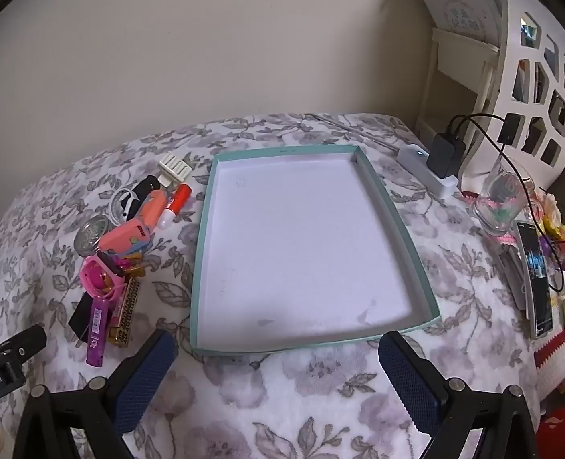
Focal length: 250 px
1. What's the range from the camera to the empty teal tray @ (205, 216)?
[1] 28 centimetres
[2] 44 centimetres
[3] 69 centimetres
1
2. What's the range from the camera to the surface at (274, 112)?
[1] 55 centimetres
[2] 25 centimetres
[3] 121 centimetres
1
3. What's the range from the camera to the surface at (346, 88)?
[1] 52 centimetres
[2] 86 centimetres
1
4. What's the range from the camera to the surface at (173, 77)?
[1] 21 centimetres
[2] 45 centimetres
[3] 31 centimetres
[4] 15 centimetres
2
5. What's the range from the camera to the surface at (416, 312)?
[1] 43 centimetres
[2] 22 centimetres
2
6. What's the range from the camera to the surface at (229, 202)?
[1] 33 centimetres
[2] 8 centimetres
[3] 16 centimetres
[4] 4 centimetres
1
